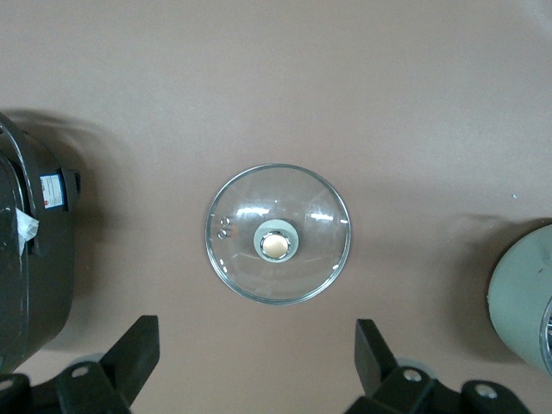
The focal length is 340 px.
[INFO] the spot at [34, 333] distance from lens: 0.461 m
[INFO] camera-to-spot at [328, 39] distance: 0.509 m
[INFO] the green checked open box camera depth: not in frame
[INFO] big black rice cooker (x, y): [30, 268]
